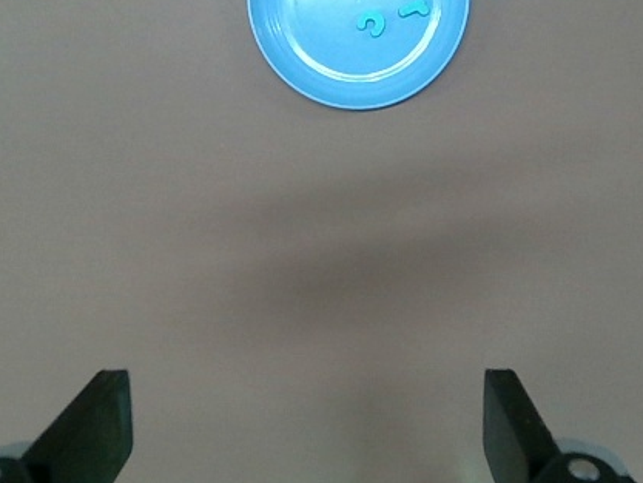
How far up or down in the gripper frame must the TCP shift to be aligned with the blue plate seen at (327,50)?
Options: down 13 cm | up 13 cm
up 13 cm
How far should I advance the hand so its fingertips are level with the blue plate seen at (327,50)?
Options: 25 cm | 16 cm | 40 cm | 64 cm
40 cm
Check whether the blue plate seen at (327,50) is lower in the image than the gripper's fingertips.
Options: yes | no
no
